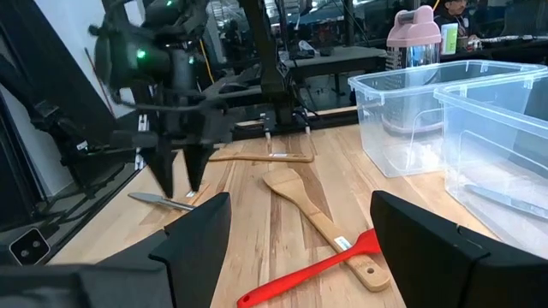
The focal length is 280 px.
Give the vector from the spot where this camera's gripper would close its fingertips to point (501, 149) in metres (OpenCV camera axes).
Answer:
(0.216, -0.025, 0.171)

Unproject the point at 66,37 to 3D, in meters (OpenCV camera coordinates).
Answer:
(-2.275, -1.271, 2.957)

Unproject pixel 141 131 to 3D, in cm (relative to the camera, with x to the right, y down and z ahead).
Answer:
(-17.0, -3.0, 34.5)

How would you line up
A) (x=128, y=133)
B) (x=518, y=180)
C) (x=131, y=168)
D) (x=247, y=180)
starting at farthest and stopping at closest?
(x=131, y=168) → (x=247, y=180) → (x=128, y=133) → (x=518, y=180)

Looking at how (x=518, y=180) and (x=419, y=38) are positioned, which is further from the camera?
(x=419, y=38)

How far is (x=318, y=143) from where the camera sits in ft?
2.223

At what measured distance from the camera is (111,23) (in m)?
0.307

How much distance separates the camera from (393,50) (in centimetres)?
62.3

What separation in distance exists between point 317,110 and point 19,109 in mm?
2811

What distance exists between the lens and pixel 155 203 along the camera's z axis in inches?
19.97

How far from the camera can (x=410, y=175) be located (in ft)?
1.539

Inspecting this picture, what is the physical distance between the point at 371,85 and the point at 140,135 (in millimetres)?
448

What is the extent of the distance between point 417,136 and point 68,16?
381.4 cm

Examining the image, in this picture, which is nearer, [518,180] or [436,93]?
[518,180]

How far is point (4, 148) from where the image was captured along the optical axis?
1.924m

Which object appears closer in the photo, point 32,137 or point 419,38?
point 419,38

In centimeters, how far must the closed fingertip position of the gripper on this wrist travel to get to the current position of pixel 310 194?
35.9

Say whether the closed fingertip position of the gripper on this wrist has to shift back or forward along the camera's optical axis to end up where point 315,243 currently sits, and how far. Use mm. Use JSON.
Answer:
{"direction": "forward", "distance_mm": 246}

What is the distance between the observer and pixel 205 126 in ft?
1.217

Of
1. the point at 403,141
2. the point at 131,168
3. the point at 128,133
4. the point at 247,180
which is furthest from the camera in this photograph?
the point at 131,168

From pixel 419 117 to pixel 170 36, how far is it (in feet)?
1.218

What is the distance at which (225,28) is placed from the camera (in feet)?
10.905

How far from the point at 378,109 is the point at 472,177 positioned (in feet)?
0.530

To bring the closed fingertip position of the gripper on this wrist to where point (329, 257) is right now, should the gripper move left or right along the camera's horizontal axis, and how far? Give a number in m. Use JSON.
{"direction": "right", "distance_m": 0.047}

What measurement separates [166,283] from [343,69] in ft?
3.897

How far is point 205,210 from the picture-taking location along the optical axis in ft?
0.288

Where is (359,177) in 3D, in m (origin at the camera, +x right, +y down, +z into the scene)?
(0.142, 0.039, 0.490)
